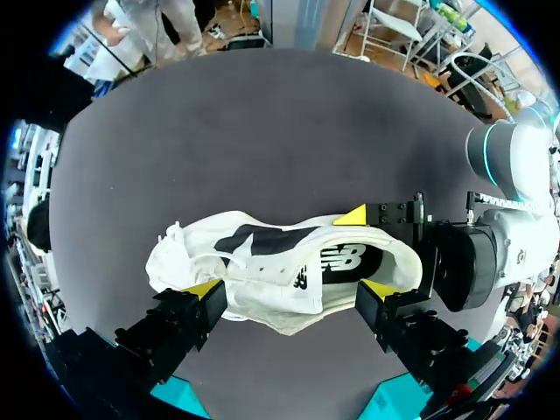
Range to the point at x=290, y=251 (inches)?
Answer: About 5.2 inches from the camera.
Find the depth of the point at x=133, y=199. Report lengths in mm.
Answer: That's 211 millimeters.
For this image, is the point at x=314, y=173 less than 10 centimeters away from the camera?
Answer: nope
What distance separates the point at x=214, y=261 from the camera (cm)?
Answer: 15.0 centimeters.
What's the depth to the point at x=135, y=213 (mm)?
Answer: Roughly 212 millimeters.
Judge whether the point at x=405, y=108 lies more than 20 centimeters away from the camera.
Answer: yep
